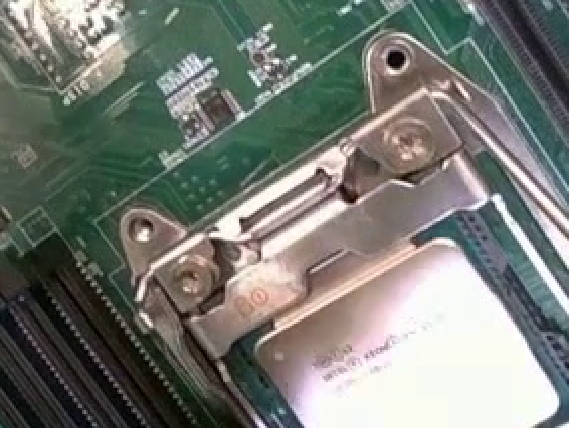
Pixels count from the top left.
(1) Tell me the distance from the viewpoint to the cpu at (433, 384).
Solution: approximately 147mm
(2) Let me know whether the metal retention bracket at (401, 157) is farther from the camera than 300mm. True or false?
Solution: false
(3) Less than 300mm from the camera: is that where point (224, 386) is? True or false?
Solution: true
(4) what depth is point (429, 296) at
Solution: approximately 144mm
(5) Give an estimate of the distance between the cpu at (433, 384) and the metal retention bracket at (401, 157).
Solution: approximately 42mm
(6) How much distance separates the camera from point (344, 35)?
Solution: approximately 141mm
